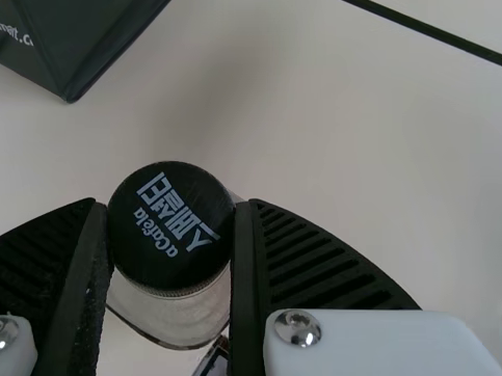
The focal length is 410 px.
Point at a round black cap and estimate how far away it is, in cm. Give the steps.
Pixel: (170, 212)
Opposite edges: (170, 162), (170, 291)
Size in pixels = 291 − 162 = 129 px
Physical size ≈ 3.9 cm
Depth = focal length × physical size / size in pixels = 410 × 3.9 / 129 = 12.4 cm
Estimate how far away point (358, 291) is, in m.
0.084
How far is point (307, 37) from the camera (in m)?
0.438
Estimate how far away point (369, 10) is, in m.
0.455
